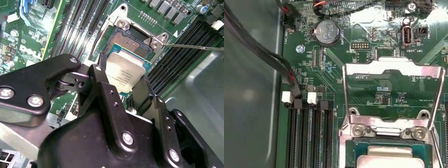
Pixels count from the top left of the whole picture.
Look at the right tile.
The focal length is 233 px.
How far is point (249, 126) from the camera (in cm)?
15.7
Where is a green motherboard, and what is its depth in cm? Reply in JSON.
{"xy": [363, 32], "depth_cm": 19.6}
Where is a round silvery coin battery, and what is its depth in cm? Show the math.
Location: (328, 31)
Edge pixels: (319, 21), (334, 44)
Size in the image = √((334 - 319)² + (44 - 21)²) = 27 px
Real size ≈ 2.3 cm
Distance = focal length · real size / size in the image = 233 · 2.3 / 27 = 19.8 cm
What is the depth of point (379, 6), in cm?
19.8
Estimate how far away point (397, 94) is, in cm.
18.5
